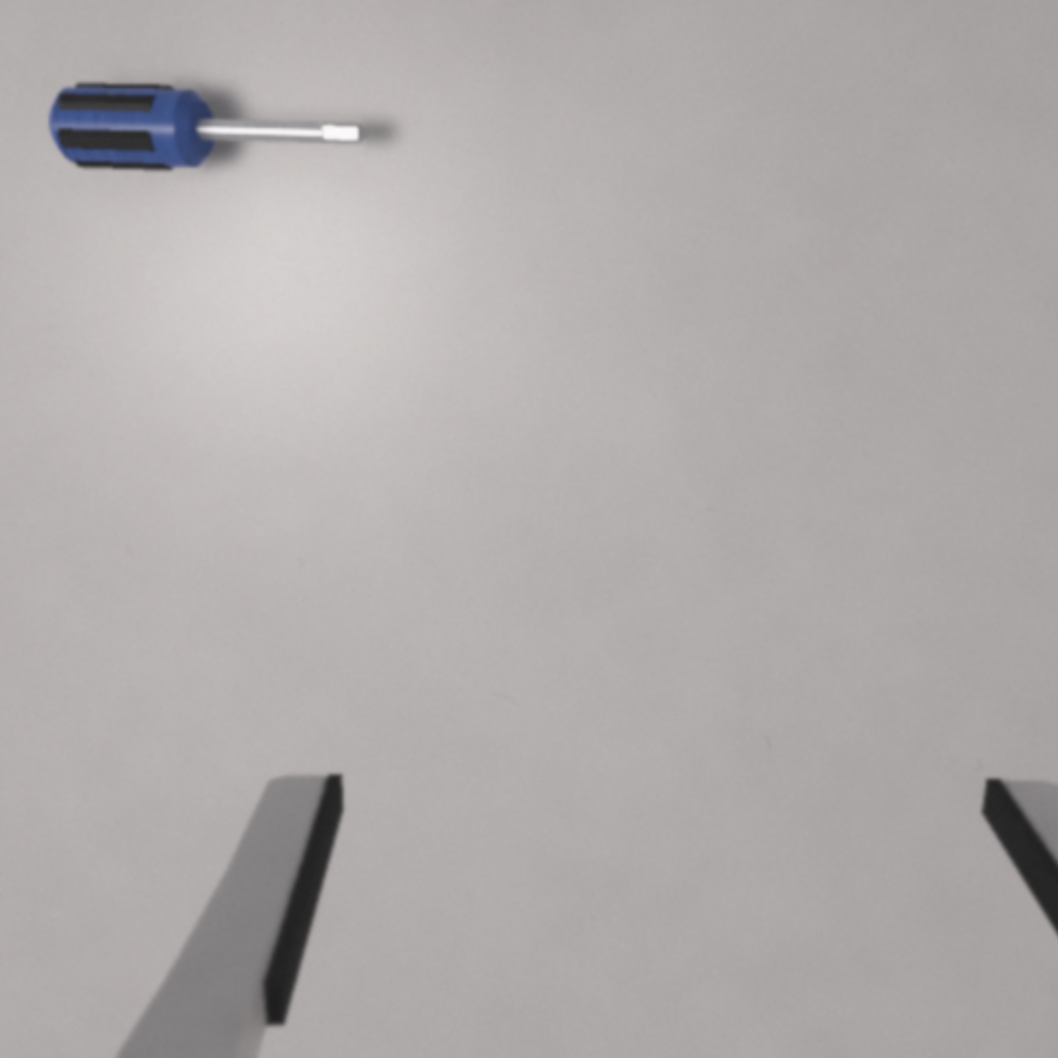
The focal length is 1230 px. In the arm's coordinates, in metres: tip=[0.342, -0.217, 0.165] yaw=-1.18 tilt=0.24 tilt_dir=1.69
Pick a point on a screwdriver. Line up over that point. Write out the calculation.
Screwdriver: pixel (164, 126)
Spot straight below the gripper: (770, 423)
Gap right in the picture ≈ -0.166 m
Gap up in the picture ≈ 0.078 m
Picture right, in the arm's axes = (cos(yaw), sin(yaw)) = (cos(-1.18), sin(-1.18)) = (0.381, -0.925)
Picture up, in the arm's axes = (-sin(yaw), cos(yaw)) = (0.925, 0.381)
Move = gap right · picture right + gap up · picture up = -0.166 · (0.381, -0.925) + 0.078 · (0.925, 0.381) = (0.009, 0.183) m
Goal = tip + move = (0.342, -0.217) + (0.009, 0.183) = (0.351, -0.034) m
Length of the move = √(0.009² + 0.183²) = 0.183 m
Lined up before moving (within 0.02 m)? 0.183 ≥ 0.02, so no
